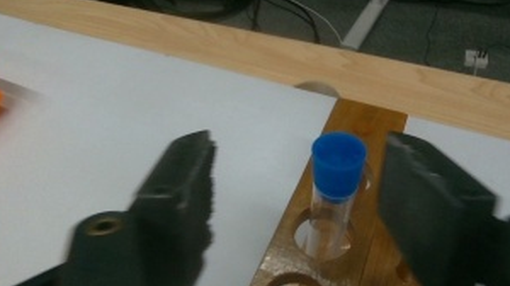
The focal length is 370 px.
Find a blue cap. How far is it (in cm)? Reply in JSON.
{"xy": [339, 147], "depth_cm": 11.3}
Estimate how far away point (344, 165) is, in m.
0.11
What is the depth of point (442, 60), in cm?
132.9
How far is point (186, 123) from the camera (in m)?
0.31
